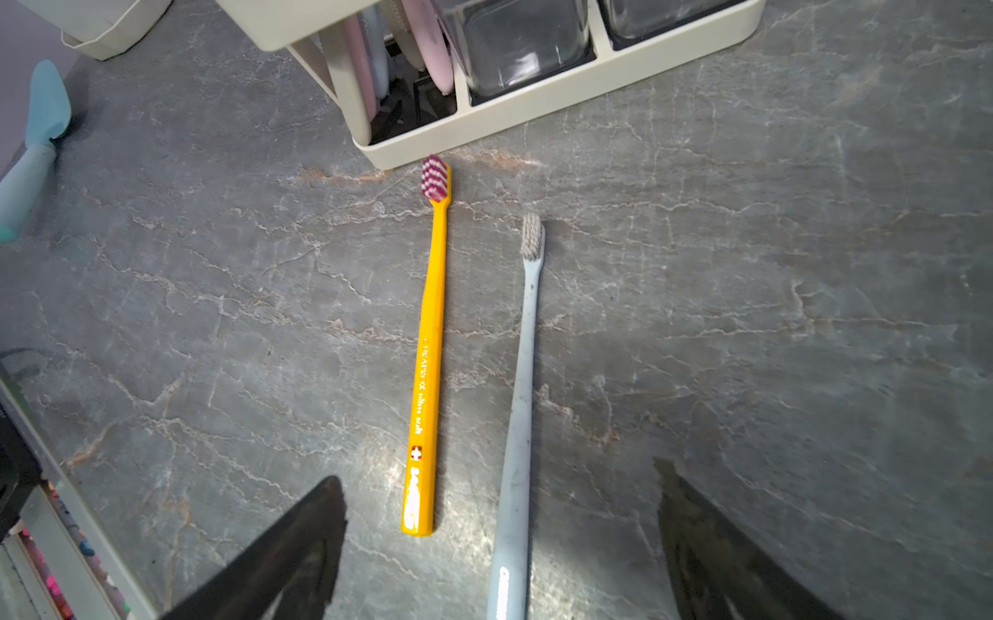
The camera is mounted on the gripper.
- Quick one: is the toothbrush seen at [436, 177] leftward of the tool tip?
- Yep
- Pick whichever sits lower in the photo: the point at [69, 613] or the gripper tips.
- The point at [69, 613]
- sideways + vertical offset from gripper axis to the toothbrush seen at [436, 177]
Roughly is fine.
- Left 4 cm, up 6 cm
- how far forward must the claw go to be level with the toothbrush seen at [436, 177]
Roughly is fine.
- 13 cm
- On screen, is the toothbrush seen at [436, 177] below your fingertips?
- Nope
